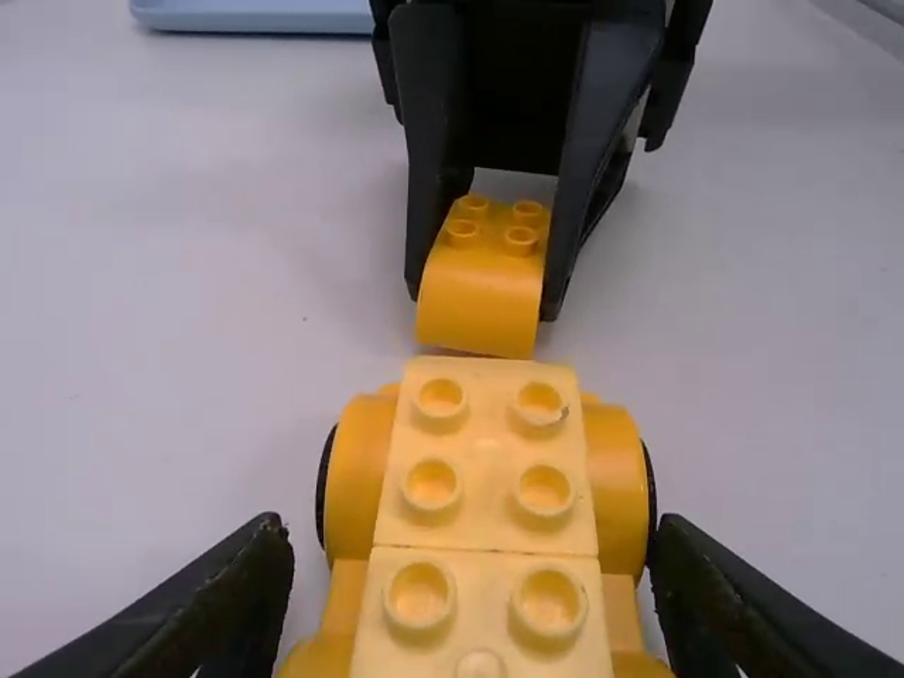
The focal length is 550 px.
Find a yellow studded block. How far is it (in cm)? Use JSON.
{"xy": [488, 445], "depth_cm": 8.7}
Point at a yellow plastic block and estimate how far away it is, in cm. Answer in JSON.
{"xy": [482, 283], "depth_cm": 14.4}
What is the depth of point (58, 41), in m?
0.374
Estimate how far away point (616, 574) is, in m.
0.089
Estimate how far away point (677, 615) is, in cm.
8.4
